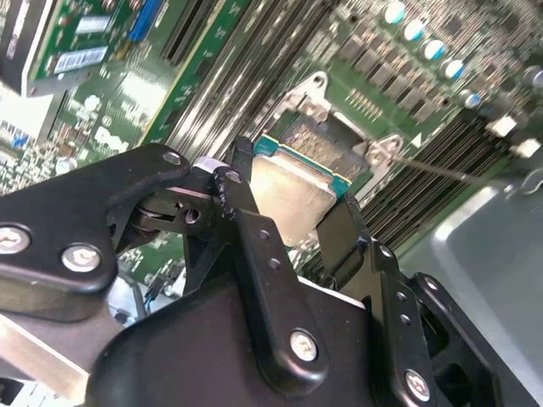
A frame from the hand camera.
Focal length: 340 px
Between the thin locking lever near (428, 166) and the cpu near (287, 193), which is nearer the lens?
The cpu
between the spot at (286, 69) and the spot at (207, 228) which is further from camera
The spot at (286, 69)
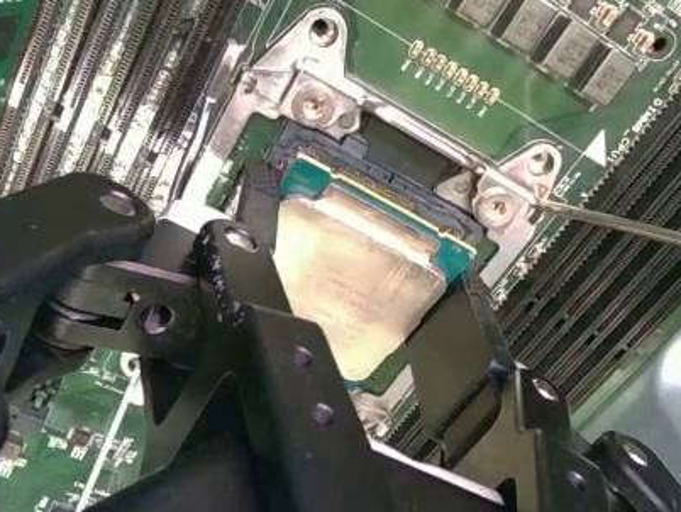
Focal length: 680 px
Between the cpu near (358, 280) and the spot at (541, 331), which is nearer the lens?
The cpu near (358, 280)
between the spot at (387, 407) and the spot at (305, 55) which is further from camera
The spot at (387, 407)
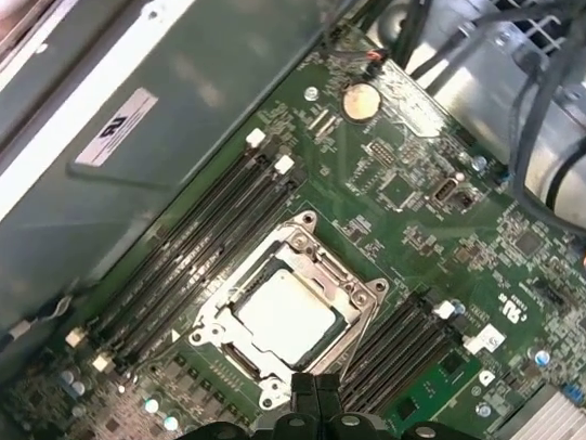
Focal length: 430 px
Between the green motherboard near (411, 179) and the spot at (150, 106), which is nearer the lens?
The spot at (150, 106)
between the cpu cover near (324, 262) and the spot at (170, 123) which is further from camera
The cpu cover near (324, 262)
